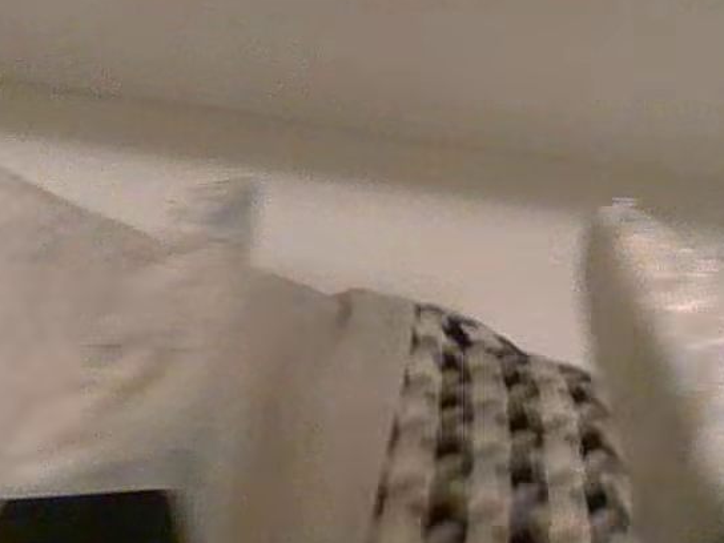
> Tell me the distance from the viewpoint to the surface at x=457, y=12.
Around 0.534 m.
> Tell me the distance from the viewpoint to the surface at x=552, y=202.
Around 0.546 m.
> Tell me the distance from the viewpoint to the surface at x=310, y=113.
Around 0.592 m.
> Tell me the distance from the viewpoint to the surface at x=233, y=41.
Around 0.555 m.
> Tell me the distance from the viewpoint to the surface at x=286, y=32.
Around 0.549 m.
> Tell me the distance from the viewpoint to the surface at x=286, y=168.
Around 0.543 m.
